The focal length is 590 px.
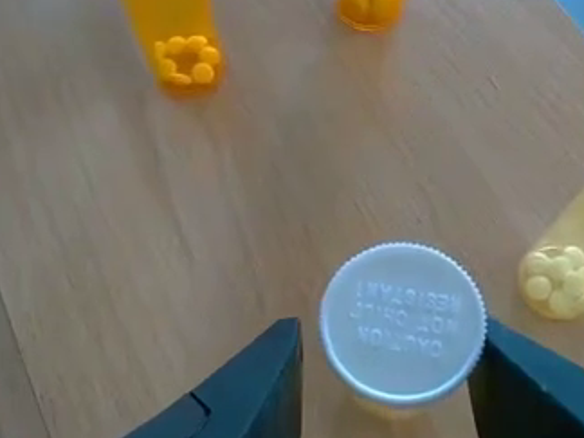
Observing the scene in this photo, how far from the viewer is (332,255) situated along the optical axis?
16.0 centimetres

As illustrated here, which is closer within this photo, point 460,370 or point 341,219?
point 460,370

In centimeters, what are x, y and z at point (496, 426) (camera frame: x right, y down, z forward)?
(3.2, 3.2, 8.7)

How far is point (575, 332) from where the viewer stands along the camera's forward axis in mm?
148

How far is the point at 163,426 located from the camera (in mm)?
66

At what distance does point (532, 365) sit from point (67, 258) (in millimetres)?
128

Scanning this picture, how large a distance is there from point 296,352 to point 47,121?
127 mm

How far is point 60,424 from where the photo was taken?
14.7 cm

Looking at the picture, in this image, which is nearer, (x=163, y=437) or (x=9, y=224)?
(x=163, y=437)

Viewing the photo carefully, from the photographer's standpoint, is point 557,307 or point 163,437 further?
point 557,307

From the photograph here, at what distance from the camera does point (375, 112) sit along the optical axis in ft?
0.583

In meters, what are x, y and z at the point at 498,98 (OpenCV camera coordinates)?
(0.064, -0.038, 0.178)

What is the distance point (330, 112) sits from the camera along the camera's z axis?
0.178 metres

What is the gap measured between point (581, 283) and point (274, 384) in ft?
0.310

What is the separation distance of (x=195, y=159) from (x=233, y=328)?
52mm

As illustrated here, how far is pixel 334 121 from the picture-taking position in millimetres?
177

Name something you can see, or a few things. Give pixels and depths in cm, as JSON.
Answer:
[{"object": "white-capped bottle", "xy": [402, 321], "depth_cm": 8.9}]

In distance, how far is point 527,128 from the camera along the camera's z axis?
0.174 m
